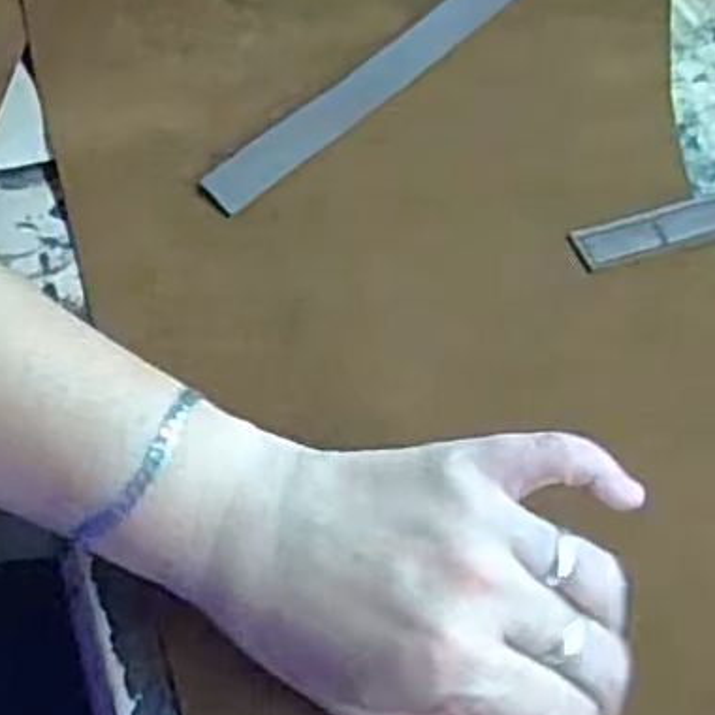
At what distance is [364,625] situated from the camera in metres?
0.276

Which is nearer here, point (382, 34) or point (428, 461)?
point (428, 461)

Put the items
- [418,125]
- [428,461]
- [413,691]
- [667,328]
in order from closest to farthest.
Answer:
[413,691], [428,461], [667,328], [418,125]

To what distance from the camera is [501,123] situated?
1.496 feet

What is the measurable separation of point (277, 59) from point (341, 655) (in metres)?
0.287

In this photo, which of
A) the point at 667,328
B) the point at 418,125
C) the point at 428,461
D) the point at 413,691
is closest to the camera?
the point at 413,691

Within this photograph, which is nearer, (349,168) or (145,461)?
(145,461)

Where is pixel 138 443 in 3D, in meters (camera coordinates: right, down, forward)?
(-0.062, 0.024, 0.298)

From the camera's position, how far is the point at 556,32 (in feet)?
1.586

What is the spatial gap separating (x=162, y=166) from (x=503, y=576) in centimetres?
22.9

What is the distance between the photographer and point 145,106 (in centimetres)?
44.3

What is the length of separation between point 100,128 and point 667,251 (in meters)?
0.237

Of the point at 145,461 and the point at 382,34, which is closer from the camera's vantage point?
the point at 145,461

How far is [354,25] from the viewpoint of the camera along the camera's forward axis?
1.592 feet

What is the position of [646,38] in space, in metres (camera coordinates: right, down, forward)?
(0.136, -0.150, 0.492)

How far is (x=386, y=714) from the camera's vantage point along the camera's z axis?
0.948 feet

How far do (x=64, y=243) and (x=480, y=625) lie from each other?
0.748 ft

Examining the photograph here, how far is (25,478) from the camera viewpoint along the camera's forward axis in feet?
0.980

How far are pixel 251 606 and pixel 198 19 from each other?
30.0cm

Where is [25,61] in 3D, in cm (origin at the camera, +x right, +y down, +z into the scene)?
(-14.8, -13.2, 45.2)

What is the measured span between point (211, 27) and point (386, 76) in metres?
0.088

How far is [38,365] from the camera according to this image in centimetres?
29.8

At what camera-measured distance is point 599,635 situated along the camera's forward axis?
29.0cm
